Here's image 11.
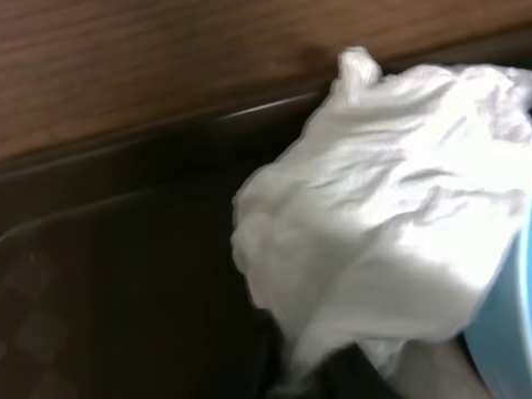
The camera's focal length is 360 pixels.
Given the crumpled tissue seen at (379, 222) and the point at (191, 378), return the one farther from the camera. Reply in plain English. As for the crumpled tissue seen at (379, 222) and the point at (191, 378), the farther away is the point at (191, 378).
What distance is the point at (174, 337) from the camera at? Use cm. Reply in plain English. In camera coordinates, the point at (174, 337) has a depth of 10.8 centimetres.
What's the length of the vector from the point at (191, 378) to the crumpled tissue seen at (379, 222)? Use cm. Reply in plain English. The distance from the point at (191, 378) to the crumpled tissue seen at (379, 222) is 7.3 centimetres.
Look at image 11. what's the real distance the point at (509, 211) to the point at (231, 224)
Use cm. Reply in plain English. The segment joining the point at (509, 211) and the point at (231, 224) has a length of 7.6 centimetres.
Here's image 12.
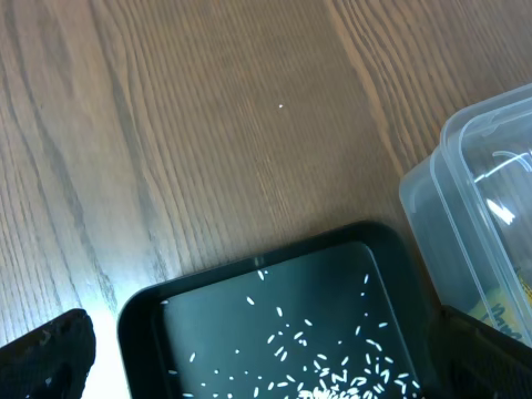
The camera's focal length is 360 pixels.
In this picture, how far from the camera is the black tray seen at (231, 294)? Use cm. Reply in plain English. The distance from the camera to the black tray seen at (231, 294) is 25.9 centimetres.
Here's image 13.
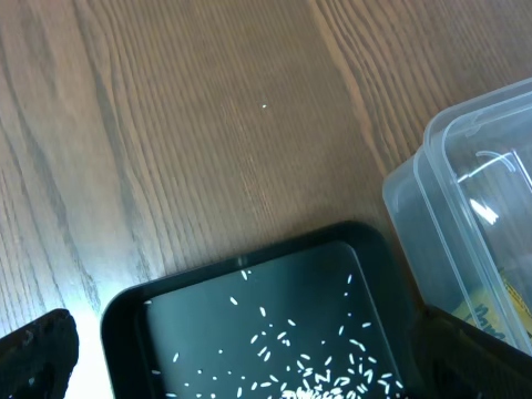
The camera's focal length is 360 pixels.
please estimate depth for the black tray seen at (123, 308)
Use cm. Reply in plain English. From the lens, the black tray seen at (123, 308) is about 24.2 centimetres away.
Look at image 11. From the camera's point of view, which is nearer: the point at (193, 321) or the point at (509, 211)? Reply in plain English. Of the two, the point at (193, 321) and the point at (509, 211), the one nearest the camera is the point at (509, 211).
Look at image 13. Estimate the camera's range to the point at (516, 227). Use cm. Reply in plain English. The point at (516, 227) is at a depth of 28.1 centimetres.
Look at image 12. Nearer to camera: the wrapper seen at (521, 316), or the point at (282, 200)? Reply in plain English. Comparing how far the wrapper seen at (521, 316) and the point at (282, 200) are from the camera, the nearer is the wrapper seen at (521, 316).
